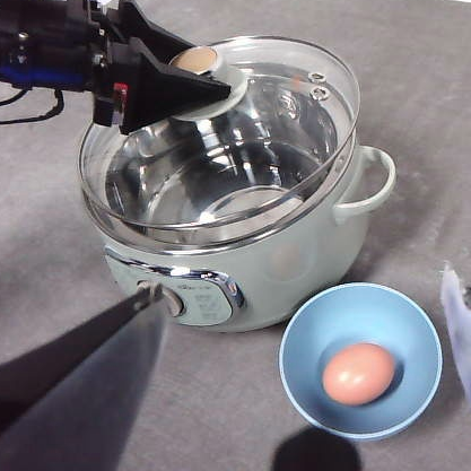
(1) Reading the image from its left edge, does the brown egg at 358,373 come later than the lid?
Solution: Yes.
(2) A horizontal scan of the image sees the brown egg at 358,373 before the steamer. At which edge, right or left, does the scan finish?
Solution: Left.
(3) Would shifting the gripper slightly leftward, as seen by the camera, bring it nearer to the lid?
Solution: Yes.
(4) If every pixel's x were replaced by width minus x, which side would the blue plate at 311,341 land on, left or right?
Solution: Left.
